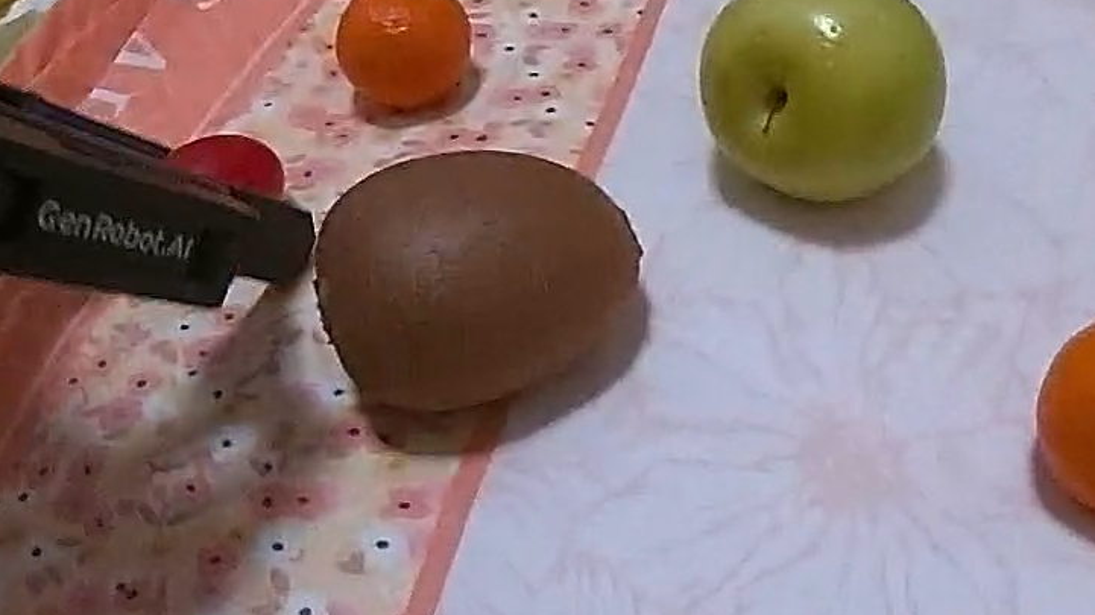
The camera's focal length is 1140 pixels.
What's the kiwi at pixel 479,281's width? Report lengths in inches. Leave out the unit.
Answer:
2.5
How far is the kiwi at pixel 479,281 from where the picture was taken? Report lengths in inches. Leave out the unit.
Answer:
8.0
